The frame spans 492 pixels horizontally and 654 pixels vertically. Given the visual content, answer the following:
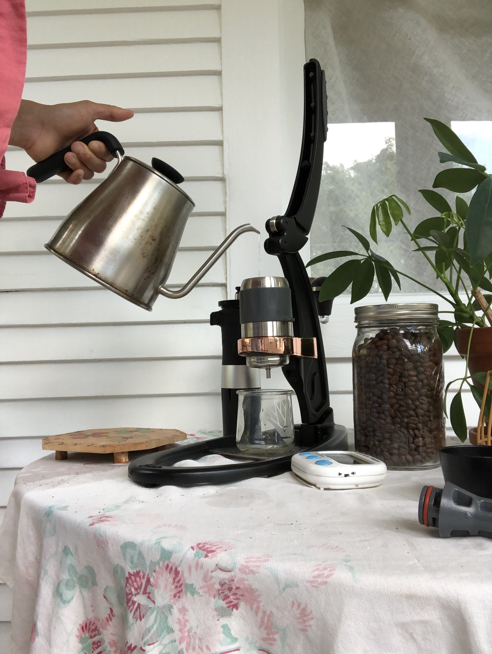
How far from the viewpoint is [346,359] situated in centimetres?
128

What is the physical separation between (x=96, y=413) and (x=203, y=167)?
0.69 m

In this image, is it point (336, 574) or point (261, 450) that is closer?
point (336, 574)

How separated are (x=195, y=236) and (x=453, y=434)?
0.83 m

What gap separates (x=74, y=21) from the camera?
1287 mm

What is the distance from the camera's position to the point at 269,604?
0.37 meters

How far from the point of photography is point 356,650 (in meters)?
0.34

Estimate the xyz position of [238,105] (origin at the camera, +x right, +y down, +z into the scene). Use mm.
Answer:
(-20, -562, 1274)

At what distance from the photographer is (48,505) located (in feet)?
1.79

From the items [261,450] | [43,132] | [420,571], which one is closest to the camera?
[420,571]

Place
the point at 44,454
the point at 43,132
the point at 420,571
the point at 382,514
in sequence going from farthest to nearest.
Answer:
the point at 44,454 → the point at 43,132 → the point at 382,514 → the point at 420,571

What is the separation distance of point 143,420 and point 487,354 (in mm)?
831

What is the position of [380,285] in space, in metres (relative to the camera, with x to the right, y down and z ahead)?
(0.24, -0.07, 0.88)

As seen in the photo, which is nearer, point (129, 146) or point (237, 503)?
point (237, 503)

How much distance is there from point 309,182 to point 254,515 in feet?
1.84

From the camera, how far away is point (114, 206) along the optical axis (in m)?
0.78

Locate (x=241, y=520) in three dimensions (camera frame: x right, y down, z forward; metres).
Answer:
(0.00, 0.18, 0.48)

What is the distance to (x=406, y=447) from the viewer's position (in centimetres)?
69

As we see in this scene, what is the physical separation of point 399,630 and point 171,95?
1.27m

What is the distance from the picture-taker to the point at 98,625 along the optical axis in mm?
462

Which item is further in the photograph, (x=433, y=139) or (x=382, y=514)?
(x=433, y=139)

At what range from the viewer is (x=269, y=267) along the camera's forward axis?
4.16ft

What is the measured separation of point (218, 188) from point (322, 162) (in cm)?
45
